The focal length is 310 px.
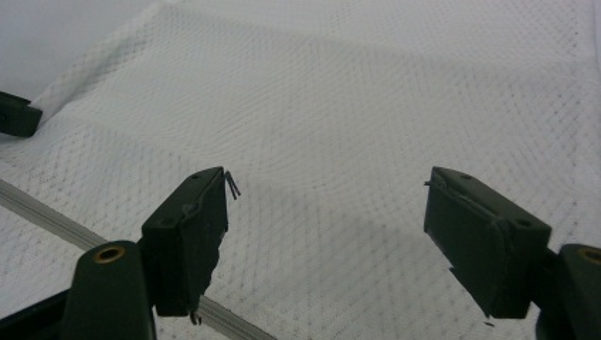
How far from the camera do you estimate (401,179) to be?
19.1 centimetres

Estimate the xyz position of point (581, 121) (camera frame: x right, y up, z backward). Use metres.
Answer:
(0.187, 0.032, -0.203)

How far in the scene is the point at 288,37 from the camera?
0.936 ft

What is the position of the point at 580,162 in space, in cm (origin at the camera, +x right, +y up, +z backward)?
(17.2, 0.5, -18.7)

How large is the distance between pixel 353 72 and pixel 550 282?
0.213 metres

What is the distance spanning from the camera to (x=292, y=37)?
0.934 ft

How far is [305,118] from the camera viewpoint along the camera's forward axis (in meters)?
0.226

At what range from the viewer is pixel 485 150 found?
7.78 inches

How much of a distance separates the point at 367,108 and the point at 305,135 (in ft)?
0.169

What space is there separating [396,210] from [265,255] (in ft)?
0.258

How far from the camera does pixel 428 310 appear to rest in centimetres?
14.8

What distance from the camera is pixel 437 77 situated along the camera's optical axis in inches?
9.40

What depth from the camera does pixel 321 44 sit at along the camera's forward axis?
27.5 cm

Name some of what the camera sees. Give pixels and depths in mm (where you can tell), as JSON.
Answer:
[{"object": "cloth", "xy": [355, 106], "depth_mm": 229}, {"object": "band", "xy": [43, 213]}]

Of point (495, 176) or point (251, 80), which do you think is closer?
point (495, 176)

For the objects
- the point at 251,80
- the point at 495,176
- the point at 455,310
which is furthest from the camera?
the point at 251,80

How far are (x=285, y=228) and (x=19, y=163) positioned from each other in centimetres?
20.2

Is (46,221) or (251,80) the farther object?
(251,80)
